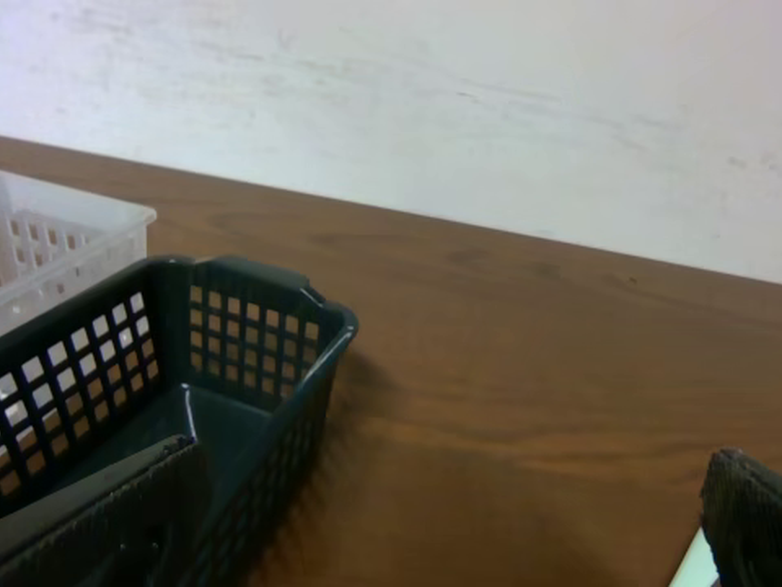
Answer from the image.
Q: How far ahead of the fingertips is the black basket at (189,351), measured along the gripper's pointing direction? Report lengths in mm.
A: 198 millimeters
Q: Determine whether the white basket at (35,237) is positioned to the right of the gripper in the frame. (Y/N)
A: N
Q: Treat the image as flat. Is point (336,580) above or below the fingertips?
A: below
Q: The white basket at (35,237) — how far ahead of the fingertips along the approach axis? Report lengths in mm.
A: 235 millimeters
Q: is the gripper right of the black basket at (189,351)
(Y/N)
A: Y
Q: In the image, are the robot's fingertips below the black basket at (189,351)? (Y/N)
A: Y
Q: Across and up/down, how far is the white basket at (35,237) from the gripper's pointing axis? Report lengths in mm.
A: left: 260 millimeters / down: 33 millimeters
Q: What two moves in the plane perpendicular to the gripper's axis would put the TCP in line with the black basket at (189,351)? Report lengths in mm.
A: left: 158 millimeters / down: 92 millimeters
